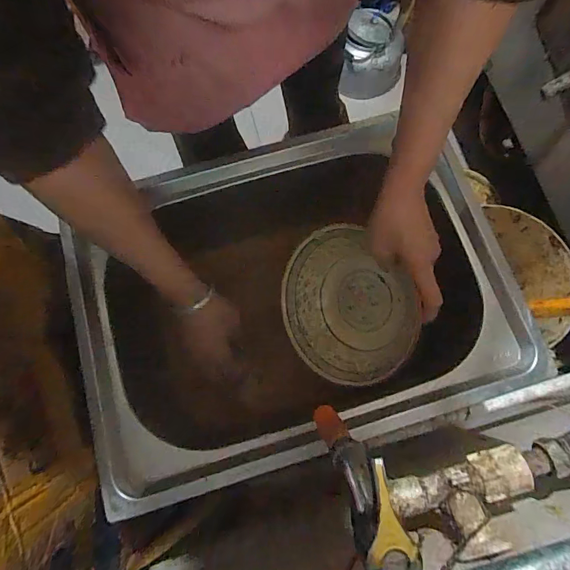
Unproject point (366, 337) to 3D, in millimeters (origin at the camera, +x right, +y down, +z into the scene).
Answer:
(109, 69, 523)

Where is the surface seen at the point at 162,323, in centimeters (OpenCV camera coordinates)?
(-17.9, 5.6, 57.2)

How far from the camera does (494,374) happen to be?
41.2 cm

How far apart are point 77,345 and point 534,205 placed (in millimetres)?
953

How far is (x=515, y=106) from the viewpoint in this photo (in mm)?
854

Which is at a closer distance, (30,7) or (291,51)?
(30,7)

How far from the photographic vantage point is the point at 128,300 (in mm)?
561

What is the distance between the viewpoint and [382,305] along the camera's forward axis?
51.4cm

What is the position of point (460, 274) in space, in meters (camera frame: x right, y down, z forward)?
(0.243, -0.015, 0.542)

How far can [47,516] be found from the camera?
0.296 m

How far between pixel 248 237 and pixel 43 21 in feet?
1.191

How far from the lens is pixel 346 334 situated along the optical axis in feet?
1.763

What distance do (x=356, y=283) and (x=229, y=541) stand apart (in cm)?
38.2

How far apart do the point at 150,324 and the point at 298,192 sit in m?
0.296

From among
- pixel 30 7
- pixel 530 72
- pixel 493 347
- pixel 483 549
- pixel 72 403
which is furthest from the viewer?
pixel 530 72

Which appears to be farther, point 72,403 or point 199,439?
point 199,439

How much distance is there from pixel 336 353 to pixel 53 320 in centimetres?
34.2

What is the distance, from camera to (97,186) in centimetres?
34.2

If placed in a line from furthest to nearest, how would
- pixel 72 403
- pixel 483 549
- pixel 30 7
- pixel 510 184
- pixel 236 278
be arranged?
pixel 510 184, pixel 236 278, pixel 72 403, pixel 483 549, pixel 30 7

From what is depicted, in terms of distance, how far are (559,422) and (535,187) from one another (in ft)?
1.691

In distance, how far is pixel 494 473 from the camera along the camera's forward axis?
325 mm

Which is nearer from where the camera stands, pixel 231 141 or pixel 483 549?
pixel 483 549

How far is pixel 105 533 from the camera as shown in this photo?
0.382 m
